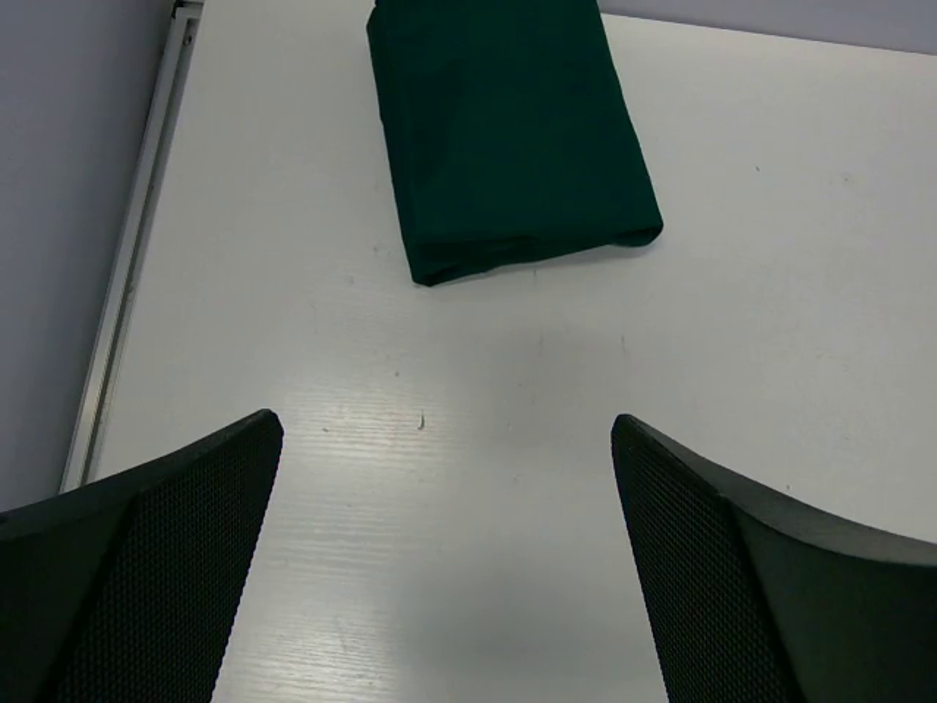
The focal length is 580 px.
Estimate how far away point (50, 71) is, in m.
0.378
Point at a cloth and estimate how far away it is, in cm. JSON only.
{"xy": [516, 157], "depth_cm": 41.9}
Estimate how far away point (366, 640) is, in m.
0.380
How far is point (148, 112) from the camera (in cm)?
48.8
